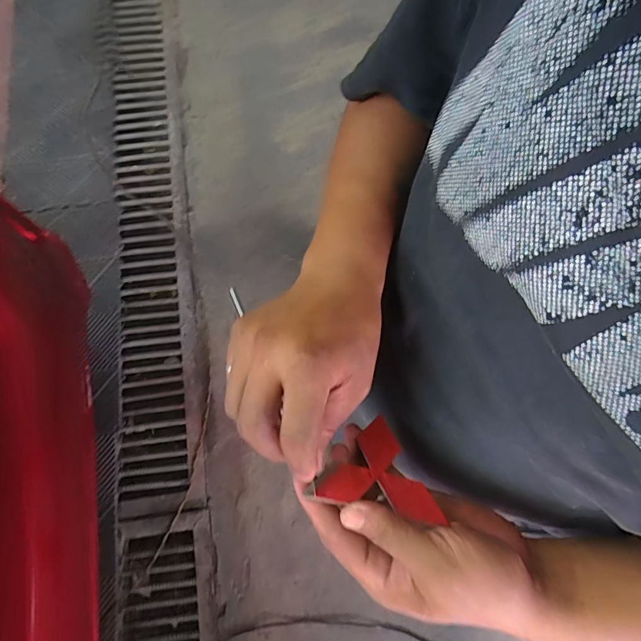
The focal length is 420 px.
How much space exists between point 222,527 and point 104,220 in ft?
3.823

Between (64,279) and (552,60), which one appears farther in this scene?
(64,279)

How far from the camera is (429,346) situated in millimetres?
299

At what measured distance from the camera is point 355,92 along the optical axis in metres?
0.340

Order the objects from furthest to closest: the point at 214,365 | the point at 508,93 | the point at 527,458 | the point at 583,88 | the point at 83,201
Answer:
the point at 83,201, the point at 214,365, the point at 527,458, the point at 508,93, the point at 583,88

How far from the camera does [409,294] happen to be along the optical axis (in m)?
0.314

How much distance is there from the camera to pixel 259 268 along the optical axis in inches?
60.73

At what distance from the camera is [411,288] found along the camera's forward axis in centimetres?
31.3

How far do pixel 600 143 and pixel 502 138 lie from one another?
47mm

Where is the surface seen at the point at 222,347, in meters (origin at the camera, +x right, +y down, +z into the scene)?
(-0.326, 0.089, 1.401)

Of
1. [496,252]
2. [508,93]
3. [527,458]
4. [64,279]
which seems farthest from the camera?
[64,279]

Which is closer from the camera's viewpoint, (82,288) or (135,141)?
(82,288)

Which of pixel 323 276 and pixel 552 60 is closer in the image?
pixel 552 60

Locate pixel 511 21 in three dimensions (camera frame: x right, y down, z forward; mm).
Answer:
(93, -145, 205)

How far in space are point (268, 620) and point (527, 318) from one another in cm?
129.8

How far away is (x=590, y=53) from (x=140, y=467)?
1486 mm

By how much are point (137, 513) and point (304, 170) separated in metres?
1.350

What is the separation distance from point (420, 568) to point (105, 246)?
5.275ft

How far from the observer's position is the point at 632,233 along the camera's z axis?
0.599 ft

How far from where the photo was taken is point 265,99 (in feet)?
5.493

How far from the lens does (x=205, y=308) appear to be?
1.488 meters

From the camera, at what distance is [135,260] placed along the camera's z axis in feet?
5.106

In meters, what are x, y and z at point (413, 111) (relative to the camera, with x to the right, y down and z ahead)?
(0.071, -0.160, 0.322)
